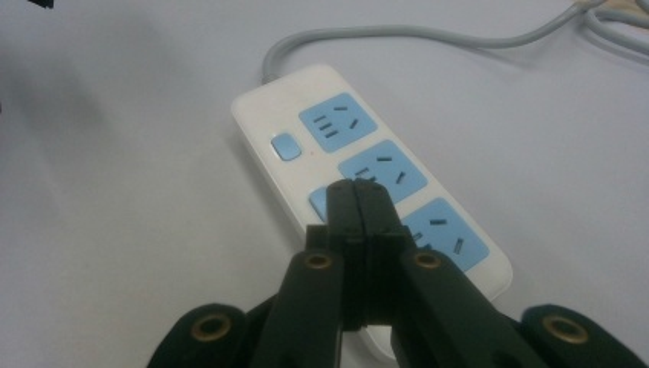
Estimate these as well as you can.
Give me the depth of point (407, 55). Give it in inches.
Roughly 10.1 inches from the viewpoint.

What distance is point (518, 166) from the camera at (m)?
About 0.205 metres from the camera.

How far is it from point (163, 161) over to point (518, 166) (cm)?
I get 22.3 centimetres.

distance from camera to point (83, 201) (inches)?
7.8 inches from the camera.

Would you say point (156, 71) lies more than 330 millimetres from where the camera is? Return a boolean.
false

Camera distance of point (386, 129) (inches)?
Point (386, 129) sits about 7.2 inches away.

